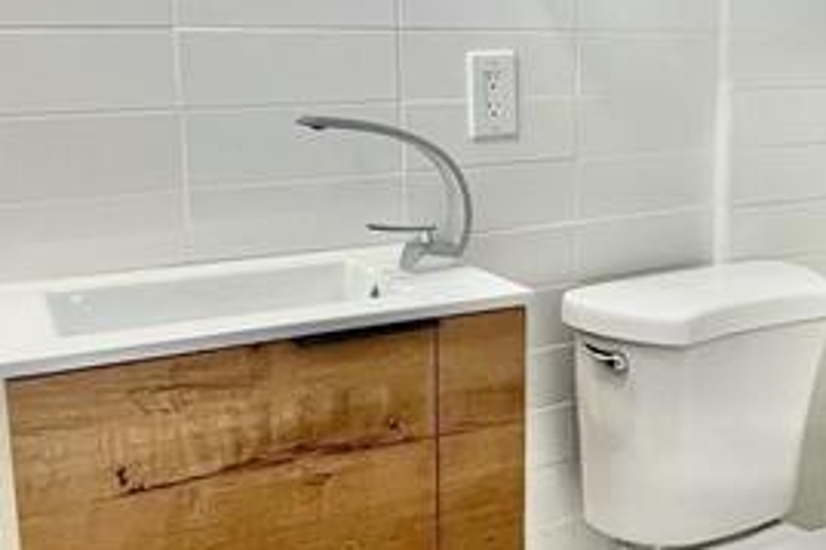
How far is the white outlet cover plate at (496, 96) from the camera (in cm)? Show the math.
Opposite edges: (491, 49), (492, 142)
True size ≈ 13.3 cm
Size in the image = √((492 − 491)² + (142 − 49)²) = 93 px
Focal length ≈ 980 px
Distance from the camera = focal length × true size ÷ size in the image = 980 × 13.3 ÷ 93 = 140.2 cm
